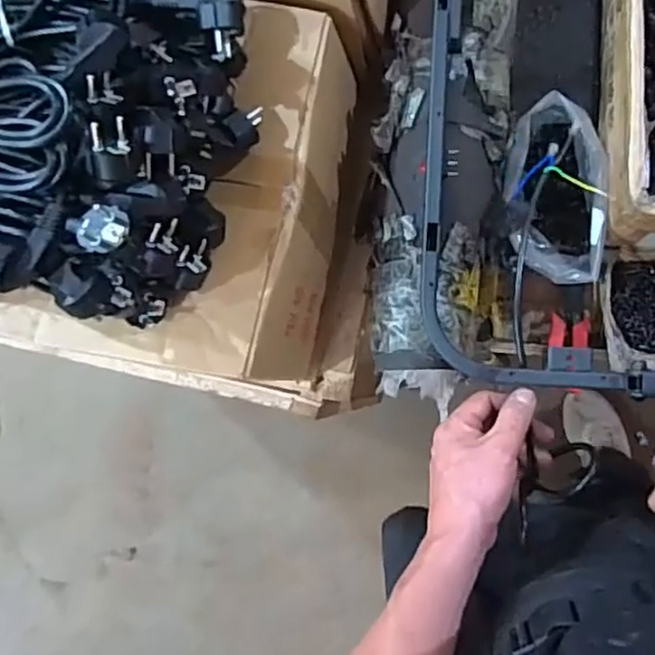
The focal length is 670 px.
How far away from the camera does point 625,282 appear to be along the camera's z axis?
0.733 m

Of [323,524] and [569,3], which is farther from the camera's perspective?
[323,524]

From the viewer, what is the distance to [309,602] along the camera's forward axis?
61.91 inches

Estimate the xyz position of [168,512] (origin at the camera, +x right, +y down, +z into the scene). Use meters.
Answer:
(-0.313, 0.384, 1.601)

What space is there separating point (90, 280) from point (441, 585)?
33.5cm

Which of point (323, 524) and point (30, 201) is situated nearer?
point (30, 201)

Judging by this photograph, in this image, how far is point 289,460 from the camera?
5.140ft

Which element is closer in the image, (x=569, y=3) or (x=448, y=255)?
(x=448, y=255)

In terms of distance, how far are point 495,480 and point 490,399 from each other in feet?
0.272

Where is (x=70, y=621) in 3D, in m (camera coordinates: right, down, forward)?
(-0.510, 0.606, 1.640)

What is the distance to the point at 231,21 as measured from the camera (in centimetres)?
54.1

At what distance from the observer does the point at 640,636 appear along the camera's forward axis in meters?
0.373

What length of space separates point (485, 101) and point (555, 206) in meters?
0.207

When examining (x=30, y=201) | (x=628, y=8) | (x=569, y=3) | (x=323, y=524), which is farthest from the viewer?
(x=323, y=524)

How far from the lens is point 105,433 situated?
1645 millimetres

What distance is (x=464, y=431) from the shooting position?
57.2 cm

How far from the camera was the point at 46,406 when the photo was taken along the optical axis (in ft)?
5.485

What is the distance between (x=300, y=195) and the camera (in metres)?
0.600

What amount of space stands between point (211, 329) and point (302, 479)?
1.016 metres

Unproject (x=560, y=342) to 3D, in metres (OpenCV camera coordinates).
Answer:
(0.287, 0.015, 0.771)

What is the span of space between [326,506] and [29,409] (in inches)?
27.52

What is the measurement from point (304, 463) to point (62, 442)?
1.774ft

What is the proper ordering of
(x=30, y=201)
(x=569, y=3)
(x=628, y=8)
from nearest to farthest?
(x=30, y=201) → (x=628, y=8) → (x=569, y=3)
